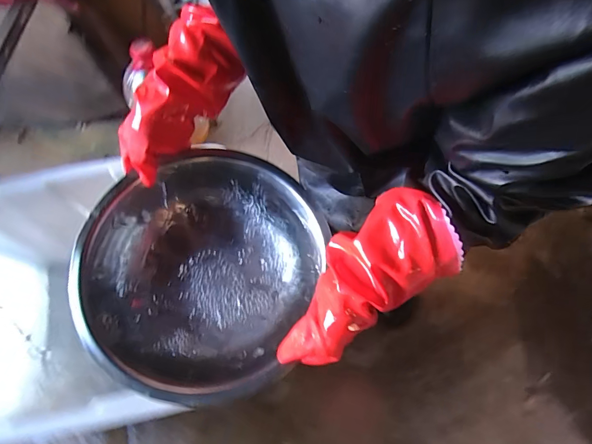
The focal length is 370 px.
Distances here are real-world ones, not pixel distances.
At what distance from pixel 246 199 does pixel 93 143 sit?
3.979 ft

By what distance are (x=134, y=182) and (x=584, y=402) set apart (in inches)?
50.25

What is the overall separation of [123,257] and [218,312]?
166 mm

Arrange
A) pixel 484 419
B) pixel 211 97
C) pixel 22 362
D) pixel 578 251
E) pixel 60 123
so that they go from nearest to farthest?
pixel 211 97 < pixel 22 362 < pixel 484 419 < pixel 578 251 < pixel 60 123

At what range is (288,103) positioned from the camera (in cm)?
39.5

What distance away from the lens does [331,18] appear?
0.258 metres

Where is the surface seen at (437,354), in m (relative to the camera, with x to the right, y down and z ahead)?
(0.432, 0.405, 1.121)

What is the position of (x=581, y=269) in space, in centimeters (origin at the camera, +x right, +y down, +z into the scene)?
(91.3, 15.2, 117.8)

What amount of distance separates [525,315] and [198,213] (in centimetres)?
109.4

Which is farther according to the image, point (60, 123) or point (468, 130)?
point (60, 123)

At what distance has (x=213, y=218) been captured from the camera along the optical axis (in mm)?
585

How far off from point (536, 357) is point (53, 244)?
1.440m

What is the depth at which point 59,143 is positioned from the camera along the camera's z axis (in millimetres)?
1411

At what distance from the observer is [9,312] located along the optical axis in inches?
33.04

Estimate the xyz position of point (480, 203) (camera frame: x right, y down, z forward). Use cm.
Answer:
(17.5, -1.8, 35.0)

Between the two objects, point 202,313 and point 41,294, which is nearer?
point 202,313

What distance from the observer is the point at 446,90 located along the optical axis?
23.8 centimetres

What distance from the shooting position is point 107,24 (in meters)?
1.045

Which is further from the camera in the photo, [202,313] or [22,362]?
[22,362]

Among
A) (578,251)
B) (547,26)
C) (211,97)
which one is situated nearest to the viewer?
(547,26)

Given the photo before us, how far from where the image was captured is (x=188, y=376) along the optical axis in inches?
18.12

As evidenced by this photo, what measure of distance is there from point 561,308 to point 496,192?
109.2 centimetres

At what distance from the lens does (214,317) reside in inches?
19.70
